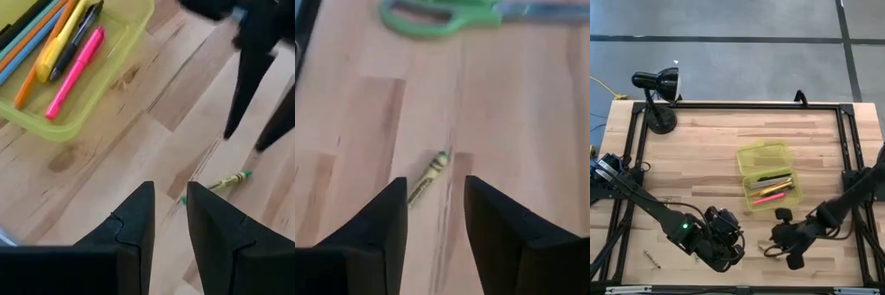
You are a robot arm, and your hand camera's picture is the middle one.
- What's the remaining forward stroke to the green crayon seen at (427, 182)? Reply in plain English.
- It's 7.4 cm.
